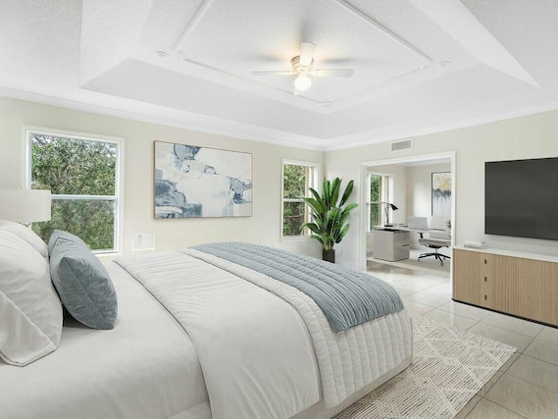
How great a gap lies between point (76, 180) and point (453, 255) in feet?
15.8

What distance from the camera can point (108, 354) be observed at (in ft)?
3.83

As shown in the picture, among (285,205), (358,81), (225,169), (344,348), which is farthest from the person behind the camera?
(285,205)

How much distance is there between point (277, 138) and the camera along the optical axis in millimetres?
5323

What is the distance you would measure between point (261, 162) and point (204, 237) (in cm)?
160

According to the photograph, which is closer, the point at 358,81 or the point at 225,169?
the point at 358,81

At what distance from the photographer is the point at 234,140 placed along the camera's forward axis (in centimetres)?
493

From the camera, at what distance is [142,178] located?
411cm

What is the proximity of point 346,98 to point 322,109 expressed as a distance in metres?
0.46

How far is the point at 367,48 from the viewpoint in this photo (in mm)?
2480

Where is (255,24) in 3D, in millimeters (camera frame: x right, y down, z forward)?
(-166, -1322, 2181)

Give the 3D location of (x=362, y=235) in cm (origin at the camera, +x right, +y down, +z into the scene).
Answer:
(157, 49, 567)

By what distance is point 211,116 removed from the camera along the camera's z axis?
159 inches

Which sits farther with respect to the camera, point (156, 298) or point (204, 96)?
point (204, 96)

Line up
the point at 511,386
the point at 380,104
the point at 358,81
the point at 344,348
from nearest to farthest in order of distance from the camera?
the point at 344,348 < the point at 511,386 < the point at 358,81 < the point at 380,104

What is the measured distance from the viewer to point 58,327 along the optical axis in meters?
1.25

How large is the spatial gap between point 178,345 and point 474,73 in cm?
328

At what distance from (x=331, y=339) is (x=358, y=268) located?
4.27m

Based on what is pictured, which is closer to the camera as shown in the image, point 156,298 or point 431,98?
point 156,298

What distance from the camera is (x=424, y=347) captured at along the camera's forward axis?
2.59 metres

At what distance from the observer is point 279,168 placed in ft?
18.0

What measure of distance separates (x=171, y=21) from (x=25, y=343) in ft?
6.82

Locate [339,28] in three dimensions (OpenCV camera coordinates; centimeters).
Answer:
(44, -131, 220)
